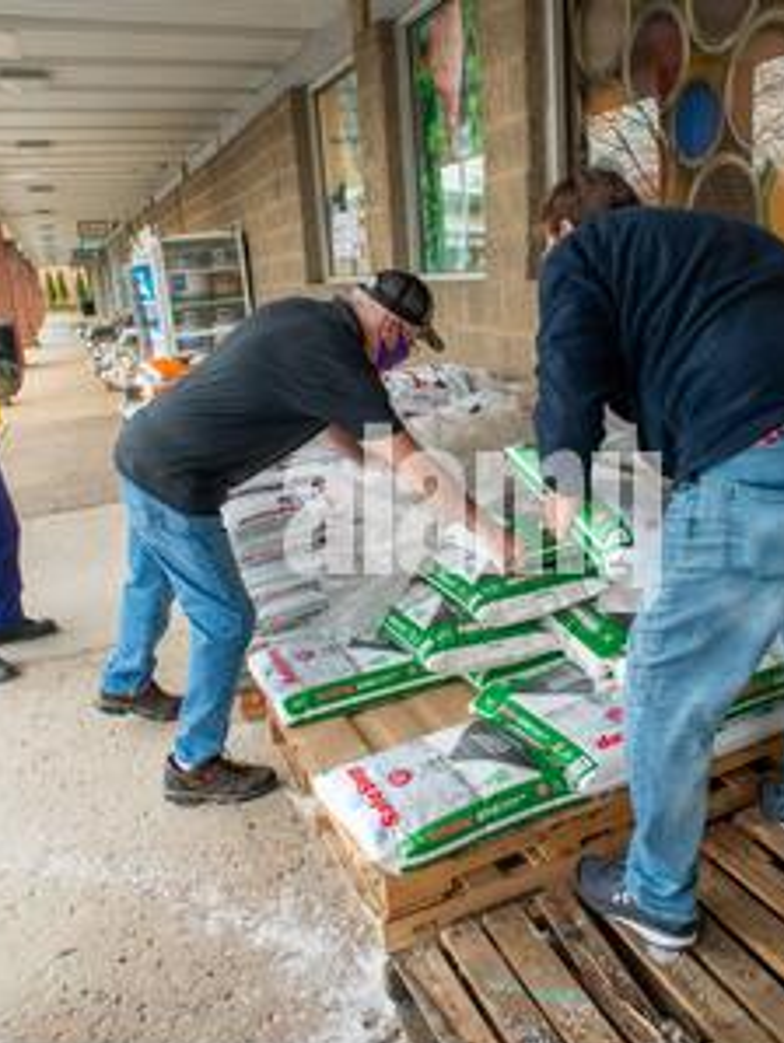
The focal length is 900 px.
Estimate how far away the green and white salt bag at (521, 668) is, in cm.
246.7
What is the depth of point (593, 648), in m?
2.320
